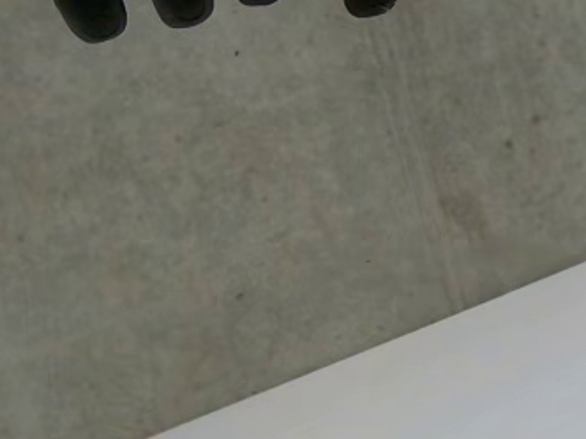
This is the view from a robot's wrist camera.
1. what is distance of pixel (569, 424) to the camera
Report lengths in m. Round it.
0.46 m
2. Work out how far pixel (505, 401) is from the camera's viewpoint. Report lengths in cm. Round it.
51 cm
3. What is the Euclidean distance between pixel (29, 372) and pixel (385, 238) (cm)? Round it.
35 cm
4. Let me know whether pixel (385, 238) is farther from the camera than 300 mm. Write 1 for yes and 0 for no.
1
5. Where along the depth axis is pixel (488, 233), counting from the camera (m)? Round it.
0.71 m
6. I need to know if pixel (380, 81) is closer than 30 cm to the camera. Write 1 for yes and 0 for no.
0
